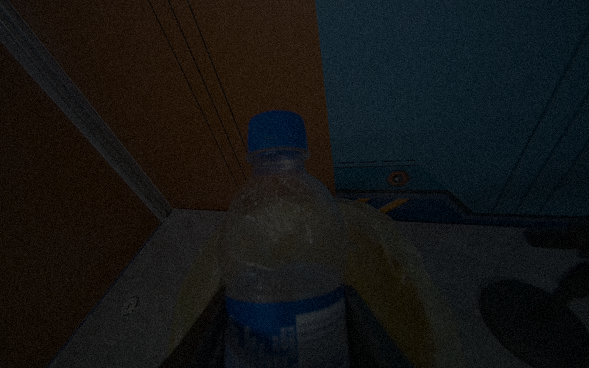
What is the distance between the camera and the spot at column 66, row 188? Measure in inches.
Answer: approximately 20.4 inches
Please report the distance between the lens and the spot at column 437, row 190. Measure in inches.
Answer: approximately 17.4 inches
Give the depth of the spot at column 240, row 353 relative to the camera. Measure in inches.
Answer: approximately 2.6 inches
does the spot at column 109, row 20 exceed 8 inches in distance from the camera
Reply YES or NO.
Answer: YES
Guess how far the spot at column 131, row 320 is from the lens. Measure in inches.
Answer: approximately 18.5 inches
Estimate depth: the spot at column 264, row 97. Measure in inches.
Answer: approximately 16.1 inches
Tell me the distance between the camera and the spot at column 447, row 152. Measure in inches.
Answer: approximately 15.3 inches
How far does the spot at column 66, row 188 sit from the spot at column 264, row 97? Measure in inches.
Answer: approximately 21.5 inches
